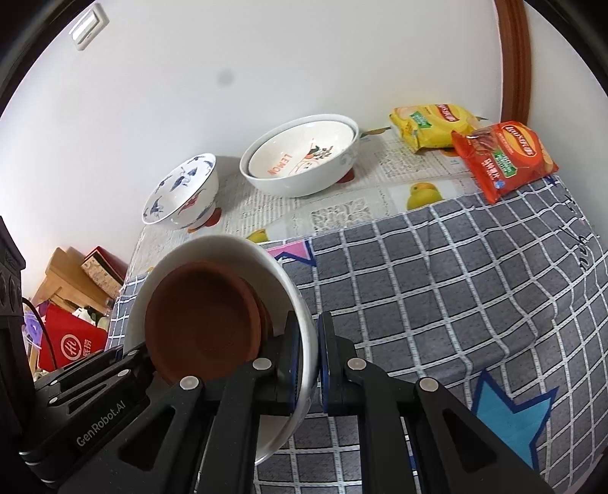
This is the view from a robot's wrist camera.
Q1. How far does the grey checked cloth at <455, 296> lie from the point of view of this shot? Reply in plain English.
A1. About 20.5 cm from the camera.

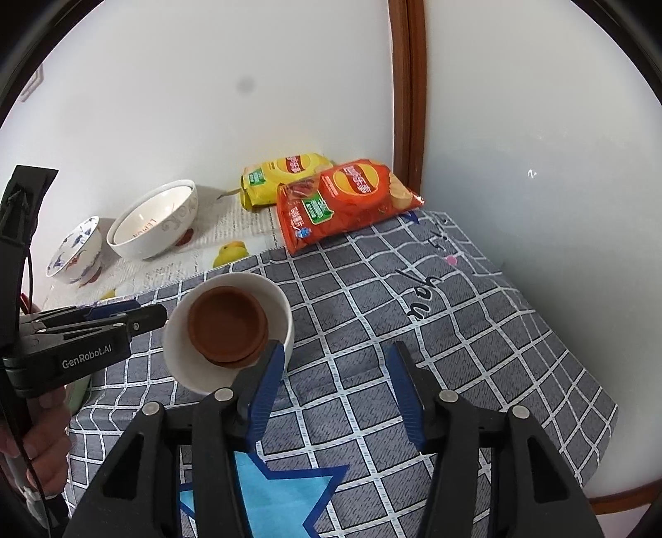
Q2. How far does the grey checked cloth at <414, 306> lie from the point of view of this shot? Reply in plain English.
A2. About 24.3 cm from the camera.

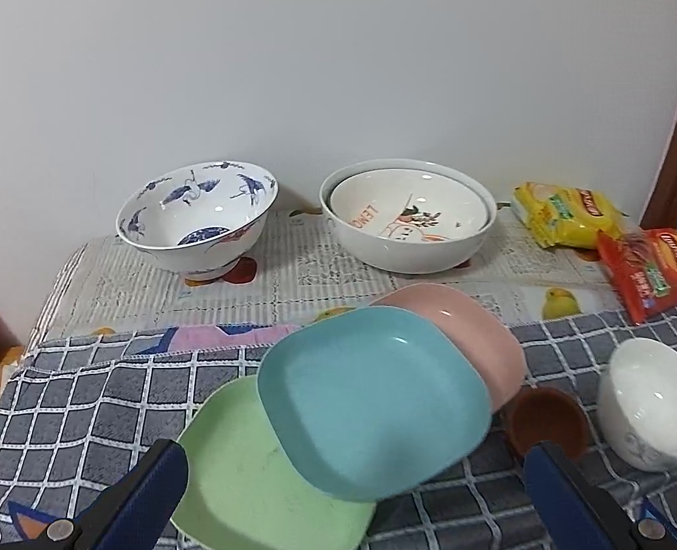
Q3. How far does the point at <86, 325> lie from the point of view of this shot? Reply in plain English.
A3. About 37.9 cm from the camera.

